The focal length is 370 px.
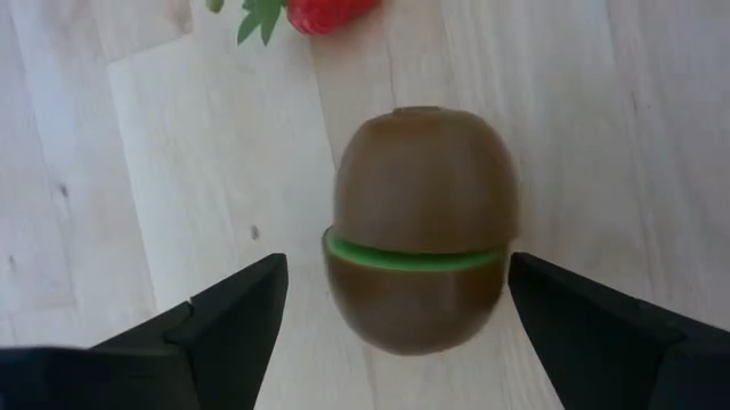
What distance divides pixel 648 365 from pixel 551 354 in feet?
0.092

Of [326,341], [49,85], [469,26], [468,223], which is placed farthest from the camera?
[49,85]

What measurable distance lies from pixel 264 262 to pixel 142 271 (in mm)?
98

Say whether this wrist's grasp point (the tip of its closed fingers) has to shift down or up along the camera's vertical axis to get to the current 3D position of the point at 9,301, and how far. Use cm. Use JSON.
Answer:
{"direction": "down", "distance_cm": 2.8}

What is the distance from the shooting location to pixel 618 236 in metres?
0.114

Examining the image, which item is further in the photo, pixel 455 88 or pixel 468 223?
pixel 455 88

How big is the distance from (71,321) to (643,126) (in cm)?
24.8

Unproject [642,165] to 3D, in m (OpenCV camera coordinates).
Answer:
(0.083, -0.013, 0.111)

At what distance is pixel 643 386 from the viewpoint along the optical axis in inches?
2.42

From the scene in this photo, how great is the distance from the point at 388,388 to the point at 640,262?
0.095m

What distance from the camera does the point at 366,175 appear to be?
9.8 centimetres

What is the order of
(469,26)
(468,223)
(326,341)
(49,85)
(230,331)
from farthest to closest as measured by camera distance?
(49,85)
(326,341)
(469,26)
(468,223)
(230,331)

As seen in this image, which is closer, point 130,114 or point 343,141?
point 343,141

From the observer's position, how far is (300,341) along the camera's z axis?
0.145m

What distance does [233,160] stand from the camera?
14.7 centimetres

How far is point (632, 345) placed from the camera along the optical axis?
6.3cm

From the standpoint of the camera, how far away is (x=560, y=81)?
0.377ft

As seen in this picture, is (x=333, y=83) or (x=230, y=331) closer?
(x=230, y=331)

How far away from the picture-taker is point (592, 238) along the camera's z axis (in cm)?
11.6

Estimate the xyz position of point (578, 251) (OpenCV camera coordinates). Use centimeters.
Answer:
(6.7, 1.4, 11.7)

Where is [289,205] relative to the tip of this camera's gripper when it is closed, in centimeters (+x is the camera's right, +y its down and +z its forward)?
(-4.0, -2.0, 3.2)

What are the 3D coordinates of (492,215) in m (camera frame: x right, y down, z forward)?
(0.032, 0.002, 0.095)

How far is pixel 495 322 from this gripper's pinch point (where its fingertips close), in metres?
0.042

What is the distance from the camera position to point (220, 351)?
0.068 meters

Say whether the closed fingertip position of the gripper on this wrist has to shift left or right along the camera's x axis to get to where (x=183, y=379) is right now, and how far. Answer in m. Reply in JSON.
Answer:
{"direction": "left", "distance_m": 0.039}

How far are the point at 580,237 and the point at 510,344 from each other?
4.2 centimetres
